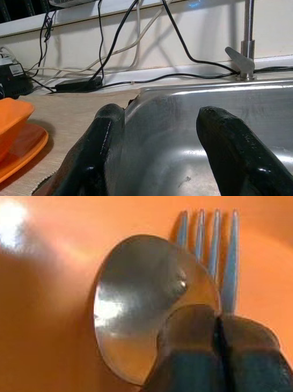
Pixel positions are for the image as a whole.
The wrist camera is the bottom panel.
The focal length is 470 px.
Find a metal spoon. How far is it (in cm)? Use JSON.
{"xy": [139, 304], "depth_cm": 15.7}
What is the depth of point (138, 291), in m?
0.159
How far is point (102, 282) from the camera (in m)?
0.167
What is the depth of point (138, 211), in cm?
16.2
